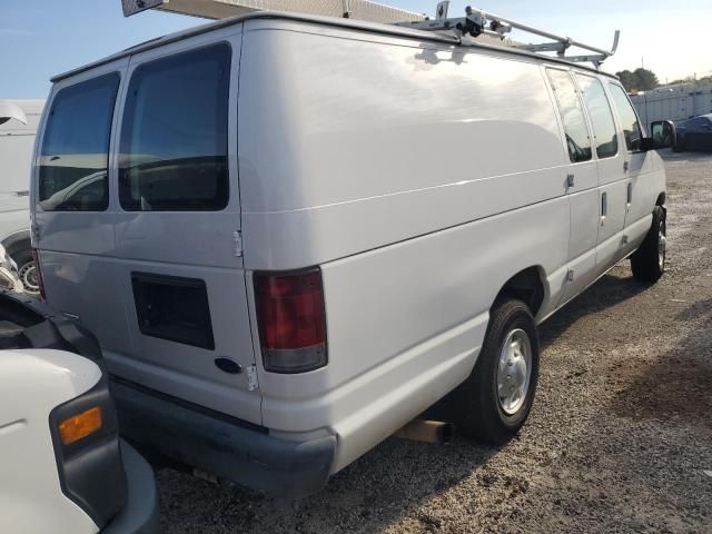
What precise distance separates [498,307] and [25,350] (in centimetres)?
236

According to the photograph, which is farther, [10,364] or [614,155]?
[614,155]

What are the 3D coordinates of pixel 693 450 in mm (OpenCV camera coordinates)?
(1826, 990, 3277)

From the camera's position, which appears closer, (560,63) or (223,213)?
(223,213)

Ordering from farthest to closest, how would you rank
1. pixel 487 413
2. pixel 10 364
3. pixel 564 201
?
1. pixel 564 201
2. pixel 487 413
3. pixel 10 364

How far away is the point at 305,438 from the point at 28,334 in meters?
1.01

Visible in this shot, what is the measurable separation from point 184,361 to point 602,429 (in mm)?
2450

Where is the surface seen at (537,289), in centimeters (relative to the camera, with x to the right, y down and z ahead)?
(115, 14, 383)

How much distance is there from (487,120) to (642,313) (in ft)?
11.1

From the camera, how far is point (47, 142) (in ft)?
10.8

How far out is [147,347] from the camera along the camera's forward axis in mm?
2732

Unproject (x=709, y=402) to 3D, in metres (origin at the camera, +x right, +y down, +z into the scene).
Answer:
(2.21, 0.84, 3.79)

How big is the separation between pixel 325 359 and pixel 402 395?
1.70 ft

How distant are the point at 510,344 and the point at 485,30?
1.74 m

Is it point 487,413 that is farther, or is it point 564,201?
point 564,201

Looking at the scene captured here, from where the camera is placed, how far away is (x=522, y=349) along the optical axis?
3609 mm

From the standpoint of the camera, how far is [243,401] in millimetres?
2365

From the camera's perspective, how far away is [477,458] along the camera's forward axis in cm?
334

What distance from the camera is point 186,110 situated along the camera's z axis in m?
2.43

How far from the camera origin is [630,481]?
120 inches

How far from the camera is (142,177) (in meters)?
2.60

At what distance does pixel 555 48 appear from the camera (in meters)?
4.52

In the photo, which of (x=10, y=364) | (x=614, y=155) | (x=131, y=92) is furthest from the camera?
(x=614, y=155)
